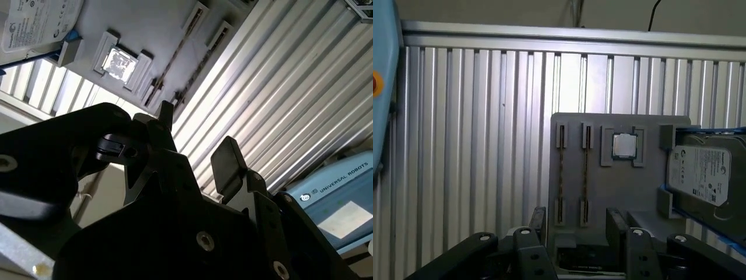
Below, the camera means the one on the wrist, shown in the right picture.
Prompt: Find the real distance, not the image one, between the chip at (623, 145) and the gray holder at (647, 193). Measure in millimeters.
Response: 82 millimeters

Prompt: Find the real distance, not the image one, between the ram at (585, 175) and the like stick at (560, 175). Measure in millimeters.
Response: 36 millimeters

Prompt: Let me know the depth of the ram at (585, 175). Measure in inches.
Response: 13.1 inches

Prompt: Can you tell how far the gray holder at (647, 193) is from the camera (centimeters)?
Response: 33.9 centimeters

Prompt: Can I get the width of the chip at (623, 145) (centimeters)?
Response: 3.3 centimeters

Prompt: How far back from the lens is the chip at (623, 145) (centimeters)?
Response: 32.4 centimeters

